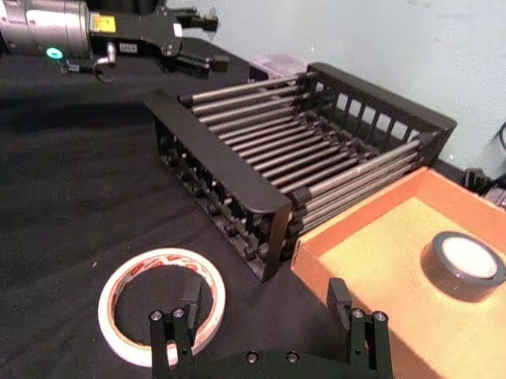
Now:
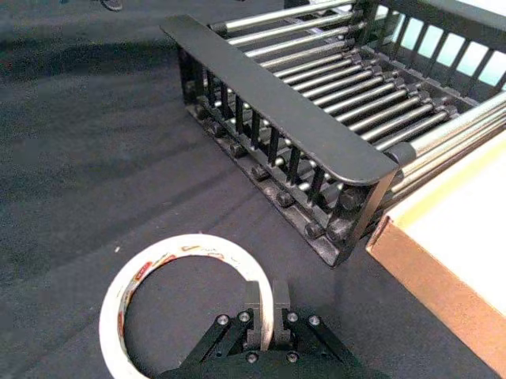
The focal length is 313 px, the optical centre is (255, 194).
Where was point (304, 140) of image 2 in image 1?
[231, 184]
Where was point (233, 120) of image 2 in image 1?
[195, 168]
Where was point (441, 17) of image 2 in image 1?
[359, 94]
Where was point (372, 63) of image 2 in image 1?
[315, 124]
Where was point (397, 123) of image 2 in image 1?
[328, 172]
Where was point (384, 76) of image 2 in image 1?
[323, 135]
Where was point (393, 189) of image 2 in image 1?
[304, 220]
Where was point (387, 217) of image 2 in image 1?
[299, 241]
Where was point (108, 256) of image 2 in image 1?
[88, 269]
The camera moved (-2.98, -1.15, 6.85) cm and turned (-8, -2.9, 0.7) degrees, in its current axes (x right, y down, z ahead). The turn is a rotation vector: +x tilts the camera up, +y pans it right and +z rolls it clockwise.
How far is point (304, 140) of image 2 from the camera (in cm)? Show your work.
In image 1: (231, 184)
Lens distortion: small
With the camera's turn undone = (231, 184) rotated by (8, 2.9, -0.7) degrees = (246, 140)
Disparity in x = 246 - 304 = -58 px
Pixels from centre = 246 - 255 = -9 px
Depth = (focal length * move right - pixels from centre * move ahead) / disparity = (313 * (-2.98) - (-9) * 6.85) / (-58) = (-932.74 - (-61.65)) / (-58) = -871.09 / (-58) = 15.0 cm
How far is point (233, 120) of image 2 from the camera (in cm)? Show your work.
In image 1: (195, 168)
Lens distortion: small
With the camera's turn undone = (195, 168) rotated by (8, 2.9, -0.7) degrees = (210, 124)
Disparity in x = 210 - 233 = -23 px
Pixels from centre = 210 - 255 = -45 px
Depth = (focal length * move right - pixels from centre * move ahead) / disparity = (313 * (-2.98) - (-45) * 6.85) / (-23) = (-932.74 - (-308.25)) / (-23) = -624.49 / (-23) = 27.2 cm
